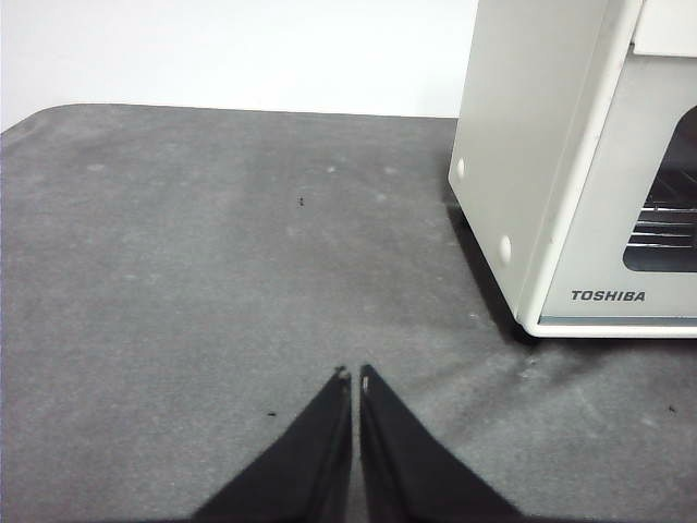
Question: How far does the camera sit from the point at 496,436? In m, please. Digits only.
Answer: 0.252

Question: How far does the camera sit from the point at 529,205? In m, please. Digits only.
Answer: 0.269

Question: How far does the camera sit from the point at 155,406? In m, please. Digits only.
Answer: 0.256

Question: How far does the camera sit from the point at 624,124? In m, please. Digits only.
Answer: 0.214

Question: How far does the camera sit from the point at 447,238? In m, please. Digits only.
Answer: 0.422

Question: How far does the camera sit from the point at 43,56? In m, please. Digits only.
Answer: 0.636

